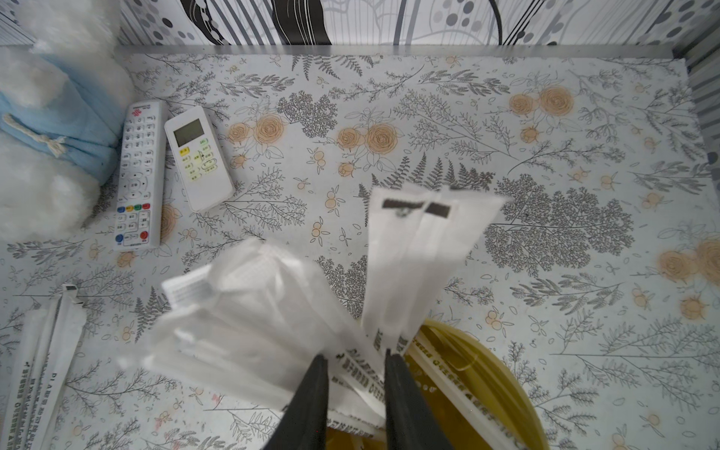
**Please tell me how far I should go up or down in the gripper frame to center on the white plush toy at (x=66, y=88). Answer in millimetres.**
The up/down move of the end effector in its own frame that lines it up with the white plush toy at (x=66, y=88) is 89 millimetres up.

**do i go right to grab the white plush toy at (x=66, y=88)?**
no

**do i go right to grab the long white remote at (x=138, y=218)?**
no

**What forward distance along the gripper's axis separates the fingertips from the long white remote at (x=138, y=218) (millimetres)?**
Ignoring sideways offset, the long white remote at (x=138, y=218) is ahead of the fingertips along the tool axis by 202 millimetres.

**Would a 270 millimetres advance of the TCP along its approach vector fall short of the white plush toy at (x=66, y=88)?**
no

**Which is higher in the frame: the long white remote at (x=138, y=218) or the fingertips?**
In the frame, the long white remote at (x=138, y=218) appears higher than the fingertips.

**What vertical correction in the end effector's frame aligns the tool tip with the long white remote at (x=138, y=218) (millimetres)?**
The up/down move of the end effector in its own frame that lines it up with the long white remote at (x=138, y=218) is 37 millimetres down.

